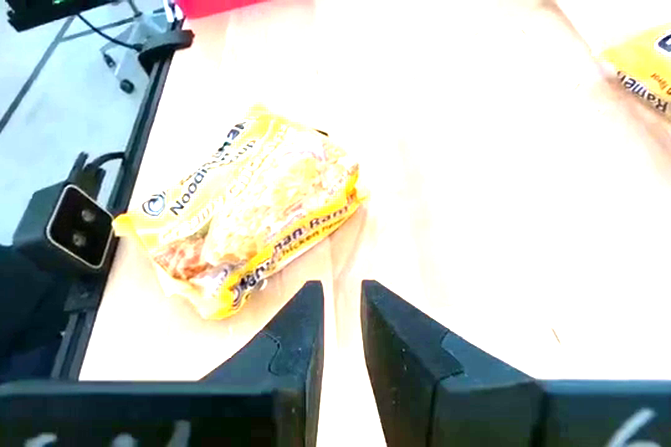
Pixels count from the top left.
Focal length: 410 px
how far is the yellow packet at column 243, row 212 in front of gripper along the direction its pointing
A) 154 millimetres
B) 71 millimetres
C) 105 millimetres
C
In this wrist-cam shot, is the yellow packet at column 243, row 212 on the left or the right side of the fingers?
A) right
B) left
B
